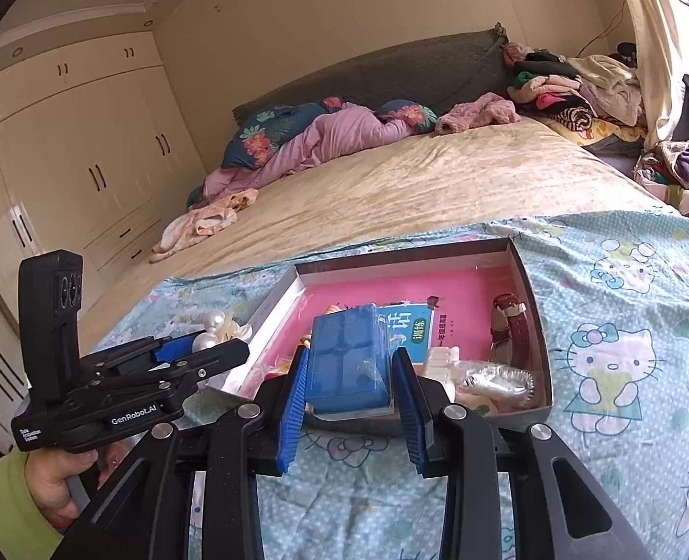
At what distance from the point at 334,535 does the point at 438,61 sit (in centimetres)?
214.0

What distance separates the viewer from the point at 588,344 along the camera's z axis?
0.601 ft

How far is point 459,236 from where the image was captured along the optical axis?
1.333 ft

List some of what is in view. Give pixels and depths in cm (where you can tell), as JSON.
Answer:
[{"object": "blue case", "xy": [349, 361], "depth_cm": 10.7}, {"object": "watch", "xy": [509, 328]}, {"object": "bed", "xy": [593, 400]}]

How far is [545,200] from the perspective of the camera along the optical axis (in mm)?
427

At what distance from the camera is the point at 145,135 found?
6.371 ft

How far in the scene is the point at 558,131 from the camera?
100.6 cm

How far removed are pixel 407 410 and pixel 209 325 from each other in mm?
166

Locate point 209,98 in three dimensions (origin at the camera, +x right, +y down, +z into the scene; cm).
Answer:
(-127.6, -170.0, 215.2)

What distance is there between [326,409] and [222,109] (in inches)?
113.27

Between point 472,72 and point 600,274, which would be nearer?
point 600,274

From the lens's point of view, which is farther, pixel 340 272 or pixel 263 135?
pixel 263 135

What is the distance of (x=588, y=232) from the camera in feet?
0.999

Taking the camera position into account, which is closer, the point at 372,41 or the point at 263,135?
the point at 263,135

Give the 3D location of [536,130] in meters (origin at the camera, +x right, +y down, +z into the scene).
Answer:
(0.732, -0.580, 0.842)

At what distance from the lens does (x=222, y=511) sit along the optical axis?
0.041 m

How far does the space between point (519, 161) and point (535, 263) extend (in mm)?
487

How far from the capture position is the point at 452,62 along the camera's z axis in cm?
141.1
